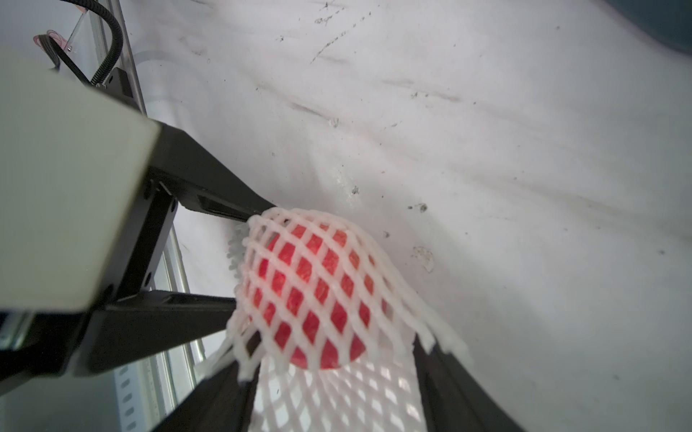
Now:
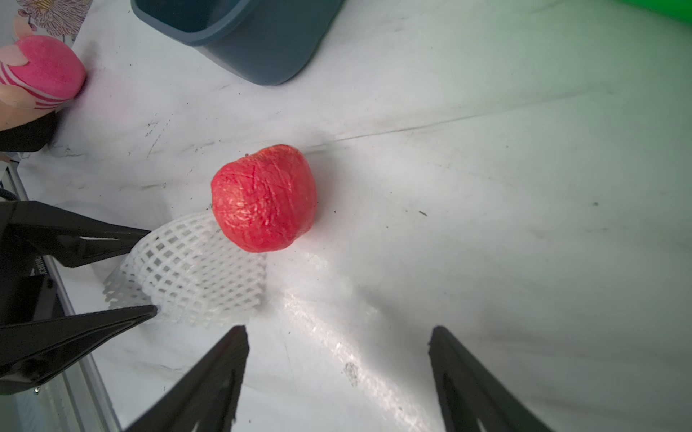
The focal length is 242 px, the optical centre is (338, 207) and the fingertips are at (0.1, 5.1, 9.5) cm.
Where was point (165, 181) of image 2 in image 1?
[338, 116]
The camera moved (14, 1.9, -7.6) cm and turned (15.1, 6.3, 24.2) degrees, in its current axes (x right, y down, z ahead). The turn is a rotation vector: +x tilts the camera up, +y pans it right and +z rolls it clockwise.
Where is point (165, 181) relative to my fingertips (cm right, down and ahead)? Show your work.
Same point in image 1: (338, 116)
Lens distortion: small
Without the rotation = (338, 116) rotated by (-15.1, -6.3, -24.2) degrees = (290, 194)
Parallax in x = 290 - 165 = 125 px
Pixels from centre = 290 - 338 = -48 px
Depth = (focal length × move right - pixels from centre × move ahead) / parallax = (242 × 14 - (-48) × (-7.6)) / 125 = (3388 - 364.8) / 125 = 3023.2 / 125 = 24.2 cm
Right of the camera ≈ -17.2 cm
Down from the camera ≈ -2.4 cm
From the fingertips = (right, down, depth) - fingertips = (-17.2, -2.4, 24.2) - (0.1, 5.1, 9.5) = (-17.3, -7.5, 14.7) cm
Between the fingers? no
